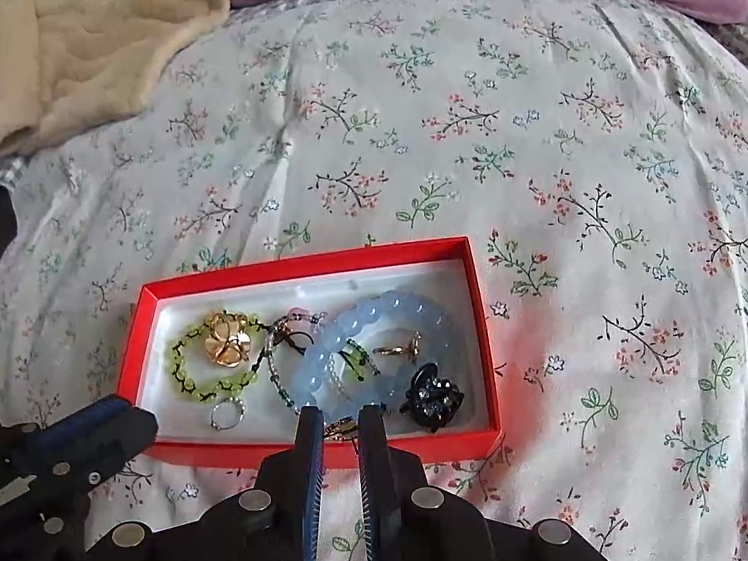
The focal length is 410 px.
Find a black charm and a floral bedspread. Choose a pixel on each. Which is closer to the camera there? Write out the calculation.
Black charm: at (435, 401), depth ≈ 16.0 cm
Floral bedspread: at (677, 225), depth ≈ 20.6 cm
Comparison: 16.0 < 20.6
Closer: black charm
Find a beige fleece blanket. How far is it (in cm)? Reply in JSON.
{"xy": [69, 31], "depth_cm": 48.1}
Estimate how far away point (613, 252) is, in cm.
21.6
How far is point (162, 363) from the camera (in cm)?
21.7
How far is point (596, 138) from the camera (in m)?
0.251
